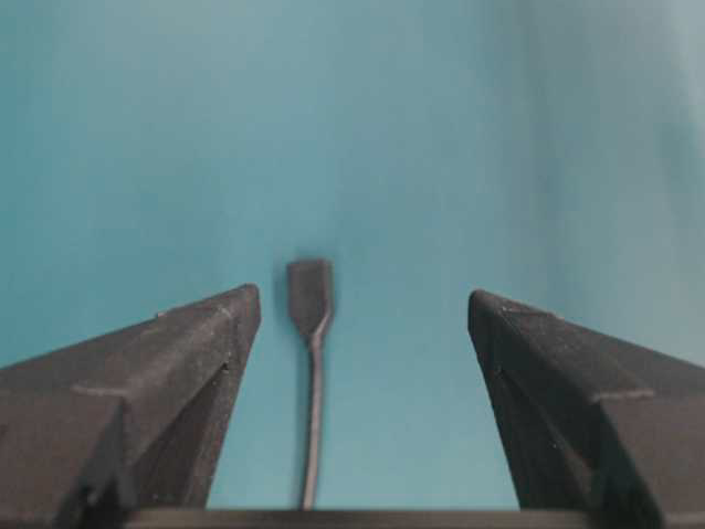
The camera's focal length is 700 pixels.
- The point at (600,228) — depth? In millimeters, please.
- 284 mm
- Could you estimate how far the point at (383,403) is from the camera? In millimeters, please.
- 275 mm
- What is the distance between the camera and the point at (485,171)? In millimeters, please.
- 292 mm
- Compute the depth of the point at (410,366) in camera coordinates. In millimeters, please.
- 278 mm
- Tell me the distance from the viewpoint to the point at (67,234). In millimeters, please.
- 299 mm
- Along the viewing direction, how far away is the point at (461,81)? In millimeters, please.
- 302 mm
- Estimate how far from the lens the point at (496,182) is. In millimeters, please.
- 291 mm
